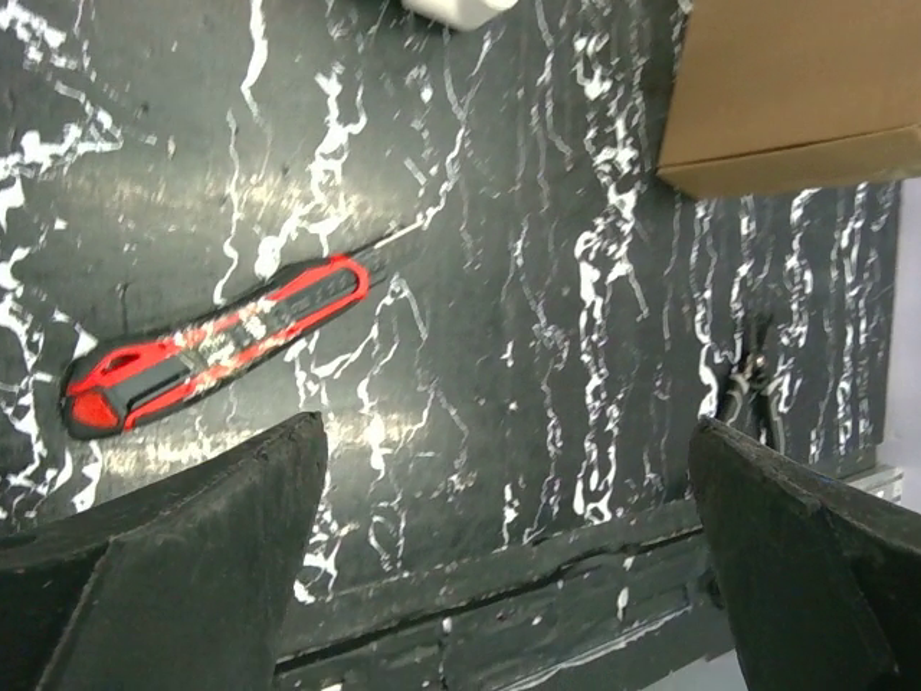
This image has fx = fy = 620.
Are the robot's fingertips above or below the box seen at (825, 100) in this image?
below
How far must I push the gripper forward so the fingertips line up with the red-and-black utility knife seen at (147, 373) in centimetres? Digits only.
8.1
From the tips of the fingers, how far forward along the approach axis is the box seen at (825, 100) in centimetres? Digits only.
28.2
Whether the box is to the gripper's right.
yes
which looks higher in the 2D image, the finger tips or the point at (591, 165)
the point at (591, 165)
